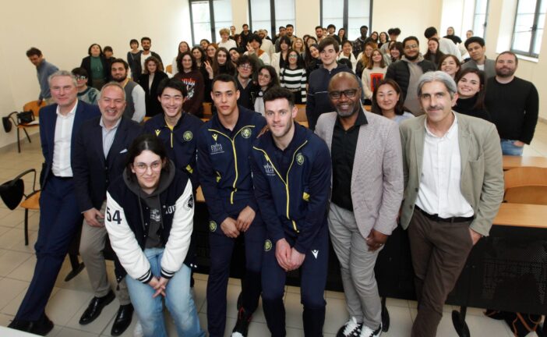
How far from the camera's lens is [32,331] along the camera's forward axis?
254cm

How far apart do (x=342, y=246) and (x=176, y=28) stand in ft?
43.9

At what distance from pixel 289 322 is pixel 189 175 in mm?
1263

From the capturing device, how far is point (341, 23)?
13.4 meters

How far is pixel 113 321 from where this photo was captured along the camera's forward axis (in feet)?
8.96

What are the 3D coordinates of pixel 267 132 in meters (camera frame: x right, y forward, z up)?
(-0.03, 2.21, 0.21)

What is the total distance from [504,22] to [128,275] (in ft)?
35.0

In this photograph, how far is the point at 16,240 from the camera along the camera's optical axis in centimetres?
384

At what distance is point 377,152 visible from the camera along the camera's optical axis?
6.59 ft

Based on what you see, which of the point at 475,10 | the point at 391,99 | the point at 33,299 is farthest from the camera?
the point at 475,10

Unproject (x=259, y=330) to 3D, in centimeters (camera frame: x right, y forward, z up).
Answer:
(-10, 259, -113)

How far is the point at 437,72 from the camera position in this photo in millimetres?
2080

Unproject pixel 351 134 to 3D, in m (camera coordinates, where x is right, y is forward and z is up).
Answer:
(0.44, 2.09, 0.19)

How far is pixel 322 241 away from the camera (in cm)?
221

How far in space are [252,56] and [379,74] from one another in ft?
5.99

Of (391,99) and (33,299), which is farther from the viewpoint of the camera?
(391,99)

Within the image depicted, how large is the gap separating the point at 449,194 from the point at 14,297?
332 centimetres

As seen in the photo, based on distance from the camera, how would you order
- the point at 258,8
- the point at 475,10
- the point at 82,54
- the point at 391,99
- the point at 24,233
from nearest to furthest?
the point at 391,99 → the point at 24,233 → the point at 82,54 → the point at 475,10 → the point at 258,8

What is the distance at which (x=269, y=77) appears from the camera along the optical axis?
4367 millimetres

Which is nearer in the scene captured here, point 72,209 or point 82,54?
point 72,209

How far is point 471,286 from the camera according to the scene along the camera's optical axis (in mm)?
2318

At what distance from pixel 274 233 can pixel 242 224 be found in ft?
0.75
